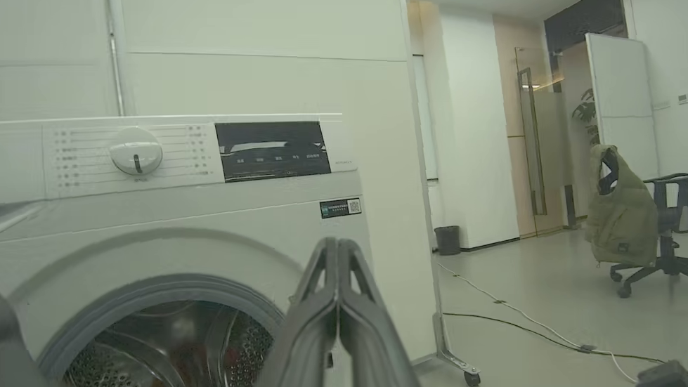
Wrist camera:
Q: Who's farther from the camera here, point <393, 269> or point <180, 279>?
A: Point <393, 269> is deeper.
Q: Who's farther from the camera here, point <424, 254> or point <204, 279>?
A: Point <424, 254> is deeper.
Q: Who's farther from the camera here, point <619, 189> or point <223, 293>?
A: Point <619, 189> is deeper.
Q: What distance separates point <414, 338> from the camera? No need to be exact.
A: Around 125 cm.
